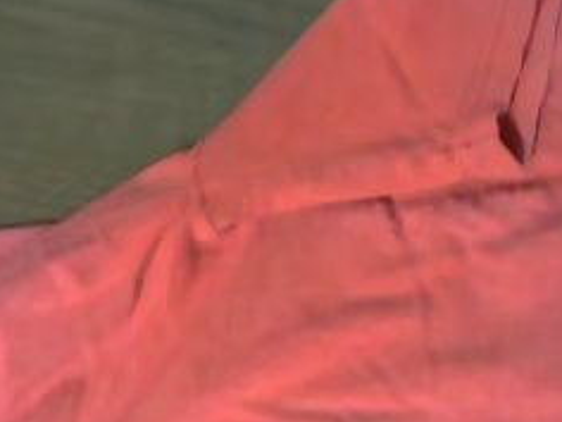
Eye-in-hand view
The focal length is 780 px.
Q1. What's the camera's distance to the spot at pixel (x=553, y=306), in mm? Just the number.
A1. 287

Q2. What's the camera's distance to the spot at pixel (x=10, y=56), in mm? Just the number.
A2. 399

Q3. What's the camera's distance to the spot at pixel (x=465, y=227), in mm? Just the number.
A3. 308

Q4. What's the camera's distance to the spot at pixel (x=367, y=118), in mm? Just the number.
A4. 321

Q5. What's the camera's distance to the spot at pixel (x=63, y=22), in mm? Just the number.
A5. 393

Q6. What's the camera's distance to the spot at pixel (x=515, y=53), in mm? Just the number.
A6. 302

